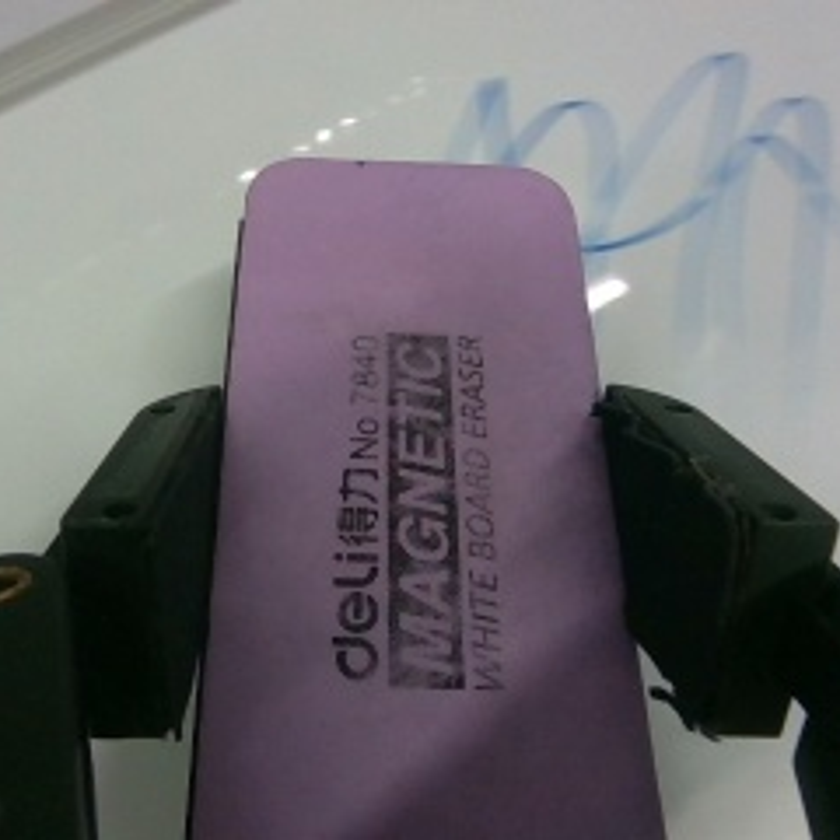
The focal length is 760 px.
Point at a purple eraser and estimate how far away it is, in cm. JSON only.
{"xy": [425, 691], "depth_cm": 7.7}
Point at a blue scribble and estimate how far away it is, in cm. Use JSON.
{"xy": [785, 134], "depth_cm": 15.5}
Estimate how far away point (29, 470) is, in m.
0.13
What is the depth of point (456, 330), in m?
0.10
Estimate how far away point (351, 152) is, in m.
0.16
